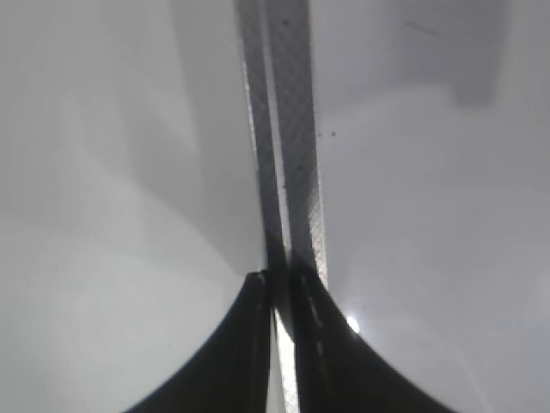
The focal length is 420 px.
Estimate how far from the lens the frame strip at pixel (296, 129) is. Approximately 4.2 in.
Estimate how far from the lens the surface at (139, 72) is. Approximately 4.2 in.
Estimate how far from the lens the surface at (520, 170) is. Approximately 4.7 in.
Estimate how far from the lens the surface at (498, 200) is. Approximately 4.8 in.
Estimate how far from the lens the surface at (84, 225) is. Approximately 4.7 in.
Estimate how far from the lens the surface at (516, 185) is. Approximately 4.7 in.
